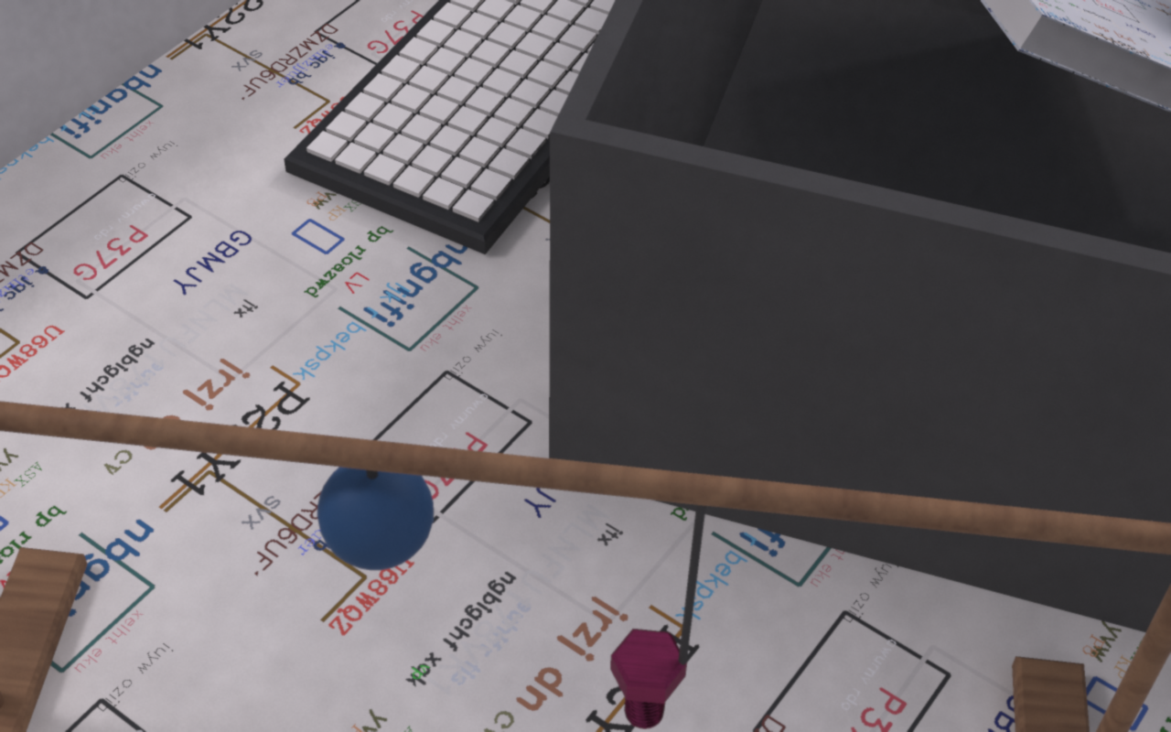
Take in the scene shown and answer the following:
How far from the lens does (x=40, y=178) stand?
0.96 m

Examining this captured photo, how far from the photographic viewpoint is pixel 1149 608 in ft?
2.51

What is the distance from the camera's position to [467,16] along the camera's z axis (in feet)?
3.39

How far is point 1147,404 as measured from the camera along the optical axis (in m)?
0.67

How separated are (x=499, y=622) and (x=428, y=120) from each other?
32.3cm

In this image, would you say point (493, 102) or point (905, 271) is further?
point (493, 102)

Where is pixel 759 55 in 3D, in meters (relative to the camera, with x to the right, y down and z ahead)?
(0.105, -0.187, 1.032)

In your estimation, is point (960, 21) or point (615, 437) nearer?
point (615, 437)

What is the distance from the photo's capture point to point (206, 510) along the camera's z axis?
81.3 centimetres

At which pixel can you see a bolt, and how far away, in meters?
(647, 674), 0.635 meters

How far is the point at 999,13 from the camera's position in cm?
82.0

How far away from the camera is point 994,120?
1.00 metres

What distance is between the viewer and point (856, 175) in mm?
965

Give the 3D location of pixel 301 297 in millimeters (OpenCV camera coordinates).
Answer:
(-150, -36, 902)

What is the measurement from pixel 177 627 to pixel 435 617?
116mm

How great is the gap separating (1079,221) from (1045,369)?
296 mm

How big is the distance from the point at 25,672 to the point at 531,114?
420 mm

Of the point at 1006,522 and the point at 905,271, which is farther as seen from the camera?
the point at 905,271
